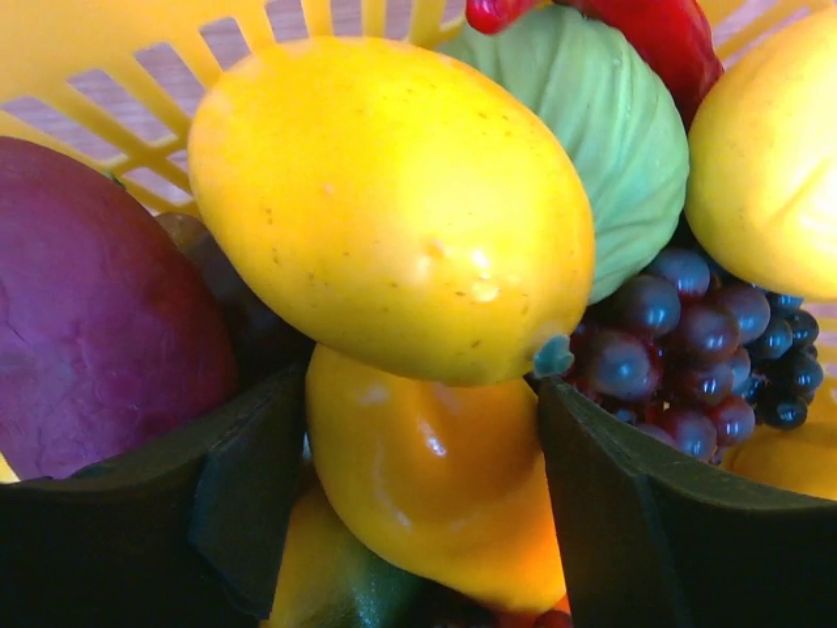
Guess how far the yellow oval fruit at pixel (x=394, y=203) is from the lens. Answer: 8.9 cm
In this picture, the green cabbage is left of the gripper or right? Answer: right
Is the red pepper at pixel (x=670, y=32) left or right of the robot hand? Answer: right
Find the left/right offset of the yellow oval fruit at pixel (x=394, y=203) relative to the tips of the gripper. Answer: 0.5 cm to the left
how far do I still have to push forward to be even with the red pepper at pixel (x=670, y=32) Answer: 8.7 cm
